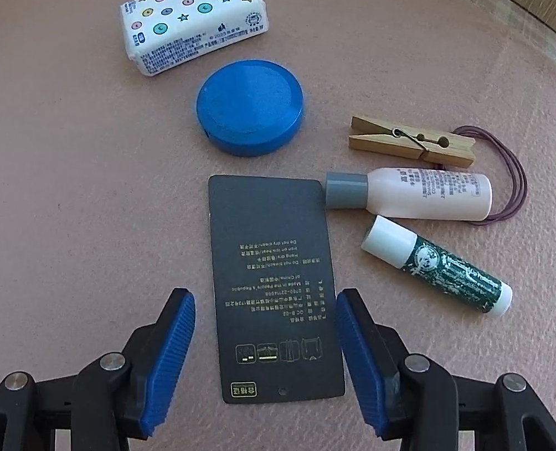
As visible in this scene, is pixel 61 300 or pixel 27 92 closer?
pixel 61 300

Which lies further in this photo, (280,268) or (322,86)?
(322,86)

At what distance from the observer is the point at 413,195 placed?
0.13m

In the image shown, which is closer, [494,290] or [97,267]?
[494,290]

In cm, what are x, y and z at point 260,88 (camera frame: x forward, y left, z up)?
(14.9, 0.8, 6.3)

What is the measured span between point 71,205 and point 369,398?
0.518 ft

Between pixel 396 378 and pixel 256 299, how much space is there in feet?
0.24

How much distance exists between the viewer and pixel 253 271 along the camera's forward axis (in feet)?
0.46

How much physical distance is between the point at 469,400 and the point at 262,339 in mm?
84

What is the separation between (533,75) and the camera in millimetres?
162

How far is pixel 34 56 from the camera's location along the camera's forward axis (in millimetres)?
187

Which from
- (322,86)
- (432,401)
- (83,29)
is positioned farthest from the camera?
(83,29)

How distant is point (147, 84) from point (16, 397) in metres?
0.17

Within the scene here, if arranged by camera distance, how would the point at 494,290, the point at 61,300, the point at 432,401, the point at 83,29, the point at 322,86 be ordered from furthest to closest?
the point at 83,29 > the point at 322,86 > the point at 61,300 > the point at 494,290 > the point at 432,401

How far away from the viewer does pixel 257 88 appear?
149 millimetres

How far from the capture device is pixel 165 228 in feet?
0.48

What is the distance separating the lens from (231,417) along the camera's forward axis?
0.407 feet

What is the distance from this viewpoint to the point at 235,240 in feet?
0.47

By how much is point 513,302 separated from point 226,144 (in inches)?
6.01

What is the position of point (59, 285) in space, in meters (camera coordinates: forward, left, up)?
(0.141, 0.106, -0.031)

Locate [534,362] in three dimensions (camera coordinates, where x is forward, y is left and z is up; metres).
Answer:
(0.121, -0.124, -0.067)

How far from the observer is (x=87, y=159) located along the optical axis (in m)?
0.16

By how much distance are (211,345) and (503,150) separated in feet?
0.56
